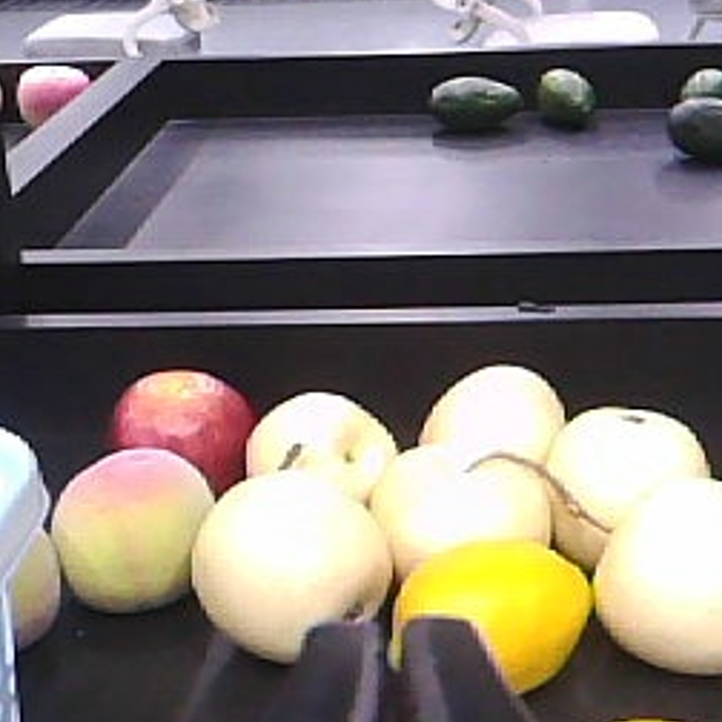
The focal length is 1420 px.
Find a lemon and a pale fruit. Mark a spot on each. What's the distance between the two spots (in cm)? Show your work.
Lemon: at (517, 588), depth ≈ 56.8 cm
Pale fruit: at (293, 557), depth ≈ 58.5 cm
Difference in the image plane ≈ 9.1 cm
Depth difference = 58.5 - 56.8 = 1.7 cm
Straight-line distance = √(difference in the image plane² + depth difference²) = √(9.1² + 1.7²) = 9.3 cm
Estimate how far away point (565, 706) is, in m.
0.577
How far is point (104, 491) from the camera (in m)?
0.649
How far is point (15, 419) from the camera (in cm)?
85.2
